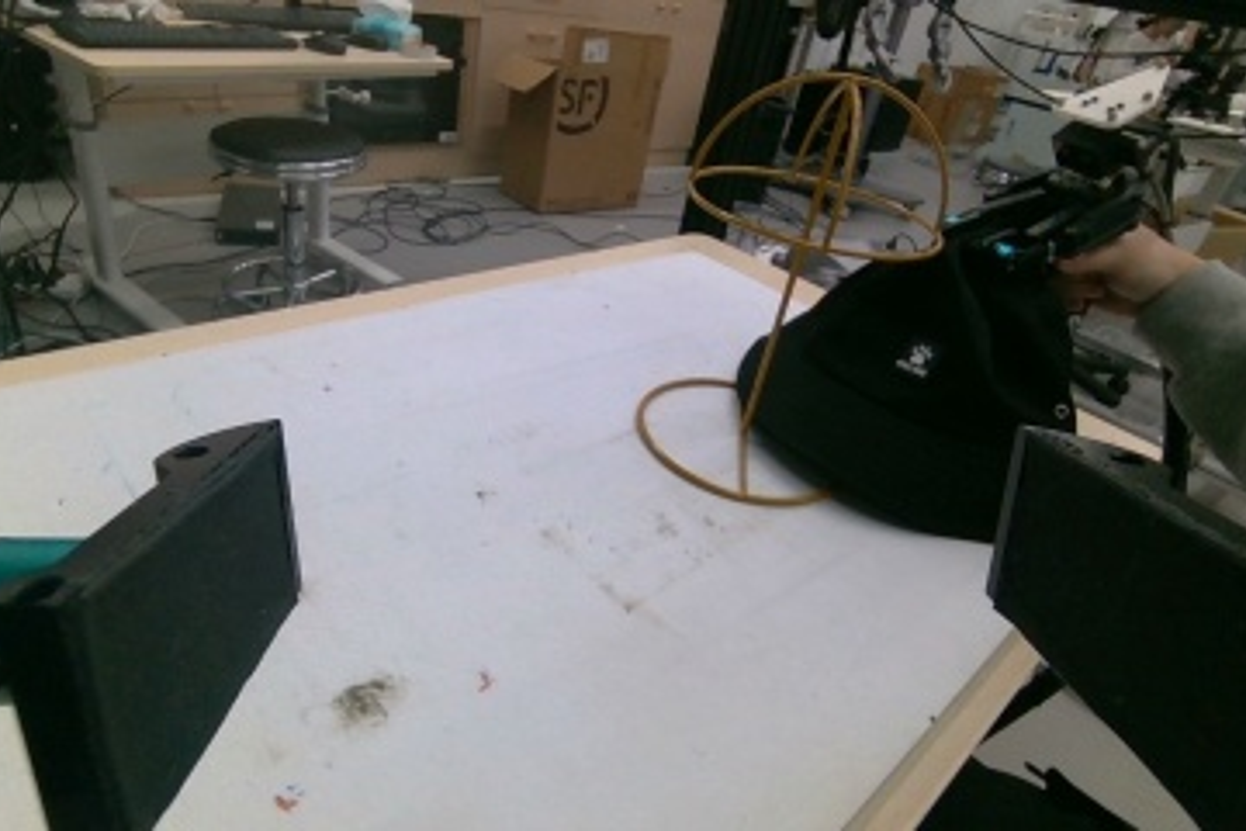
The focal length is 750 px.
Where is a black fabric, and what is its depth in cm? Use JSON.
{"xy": [922, 365], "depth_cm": 51.5}
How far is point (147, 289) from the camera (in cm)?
193.0
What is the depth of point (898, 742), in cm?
36.2
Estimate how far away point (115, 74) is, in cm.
126.1
